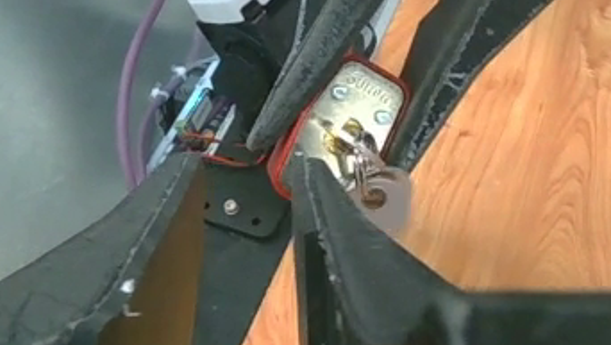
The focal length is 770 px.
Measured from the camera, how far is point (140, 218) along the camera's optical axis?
10.9 centimetres

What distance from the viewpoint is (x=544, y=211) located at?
530mm

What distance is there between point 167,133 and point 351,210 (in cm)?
50.6

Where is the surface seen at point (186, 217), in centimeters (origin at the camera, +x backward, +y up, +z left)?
(-13.3, -0.7, 2.1)

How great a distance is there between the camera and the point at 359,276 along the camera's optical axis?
8.8cm

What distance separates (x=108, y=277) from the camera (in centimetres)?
8.8

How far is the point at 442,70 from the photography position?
0.15m

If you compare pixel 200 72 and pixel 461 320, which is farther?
pixel 200 72

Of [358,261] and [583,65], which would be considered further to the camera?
[583,65]

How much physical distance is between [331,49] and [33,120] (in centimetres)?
52.9

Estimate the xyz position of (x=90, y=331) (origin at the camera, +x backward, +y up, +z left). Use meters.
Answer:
(-0.073, -0.015, 0.020)

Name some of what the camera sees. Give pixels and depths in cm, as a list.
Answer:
- key (385, 186): 16.4 cm

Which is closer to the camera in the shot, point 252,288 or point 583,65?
point 252,288

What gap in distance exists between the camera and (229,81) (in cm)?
49.6

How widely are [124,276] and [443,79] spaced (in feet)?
0.28

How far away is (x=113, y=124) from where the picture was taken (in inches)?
24.27

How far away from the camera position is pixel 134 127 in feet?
2.01

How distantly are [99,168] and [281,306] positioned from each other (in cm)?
18.7
